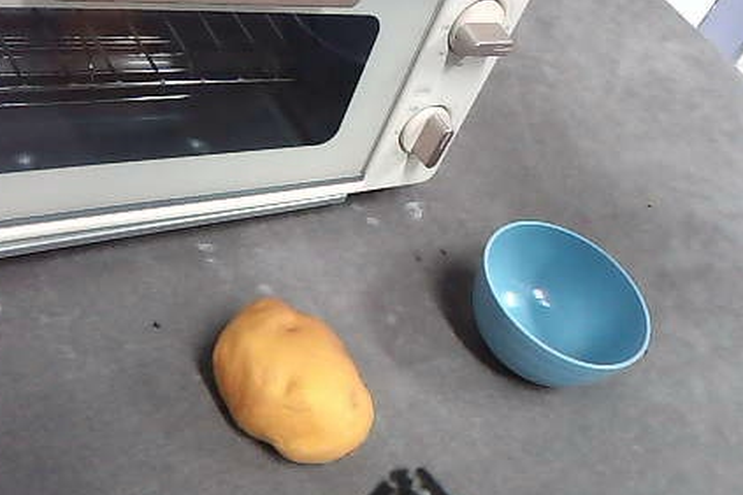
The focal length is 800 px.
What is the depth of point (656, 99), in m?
0.863
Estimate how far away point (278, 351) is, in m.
0.398
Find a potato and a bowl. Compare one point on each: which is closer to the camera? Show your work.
Potato: at (295, 381), depth: about 39.3 cm
Bowl: at (561, 304), depth: about 56.1 cm
Compare the depths: 39.3 < 56.1
Closer to the camera: potato
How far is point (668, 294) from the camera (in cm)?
65.1
